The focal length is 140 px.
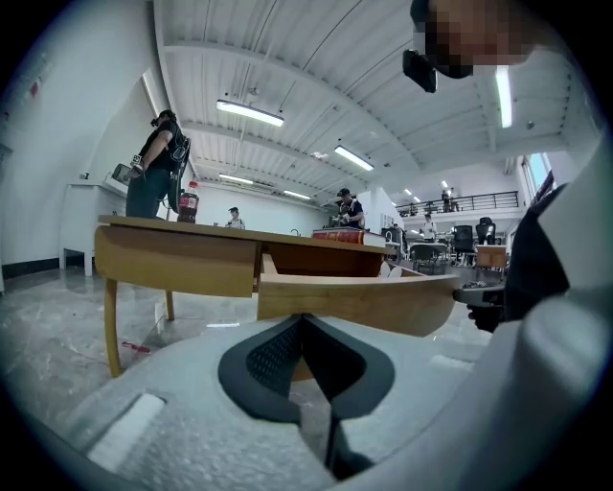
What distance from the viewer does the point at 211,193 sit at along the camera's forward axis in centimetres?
474.4

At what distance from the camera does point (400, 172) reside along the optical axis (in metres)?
3.509

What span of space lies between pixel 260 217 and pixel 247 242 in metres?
5.495

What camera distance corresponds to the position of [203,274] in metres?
0.249

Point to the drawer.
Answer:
[354,302]

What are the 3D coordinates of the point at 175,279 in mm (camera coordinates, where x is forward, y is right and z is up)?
(229, -255, -70)

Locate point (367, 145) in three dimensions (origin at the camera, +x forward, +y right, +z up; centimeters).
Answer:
(284.3, 147.0, 230.7)

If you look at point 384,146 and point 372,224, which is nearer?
point 384,146

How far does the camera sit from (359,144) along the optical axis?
286.7 centimetres

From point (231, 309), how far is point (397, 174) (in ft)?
16.201

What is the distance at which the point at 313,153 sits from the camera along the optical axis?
3537 mm

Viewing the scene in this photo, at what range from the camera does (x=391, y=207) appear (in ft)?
18.197

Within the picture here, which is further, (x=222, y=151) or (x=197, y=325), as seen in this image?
(x=222, y=151)

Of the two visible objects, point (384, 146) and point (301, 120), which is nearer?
point (301, 120)

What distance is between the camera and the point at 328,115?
2181mm

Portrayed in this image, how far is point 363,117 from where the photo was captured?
1.947 meters

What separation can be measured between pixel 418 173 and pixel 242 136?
4.470m

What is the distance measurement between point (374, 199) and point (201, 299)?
5.074 m
